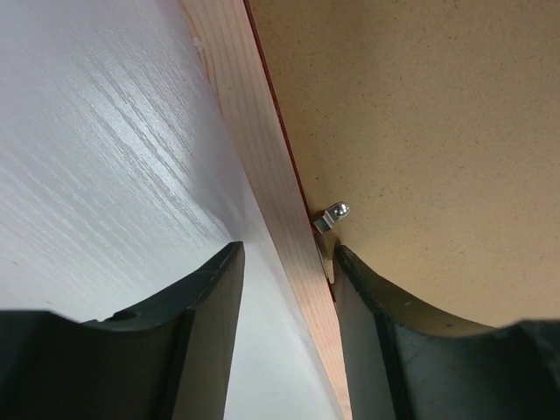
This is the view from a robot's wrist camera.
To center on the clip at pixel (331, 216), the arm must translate right.
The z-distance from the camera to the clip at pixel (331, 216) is 132 mm.
